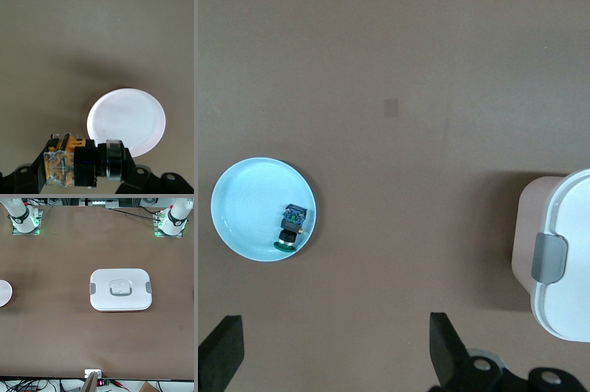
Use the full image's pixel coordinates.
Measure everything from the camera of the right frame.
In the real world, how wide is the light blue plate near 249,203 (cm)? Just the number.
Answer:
18.5
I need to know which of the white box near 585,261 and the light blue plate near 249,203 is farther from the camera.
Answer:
light blue plate
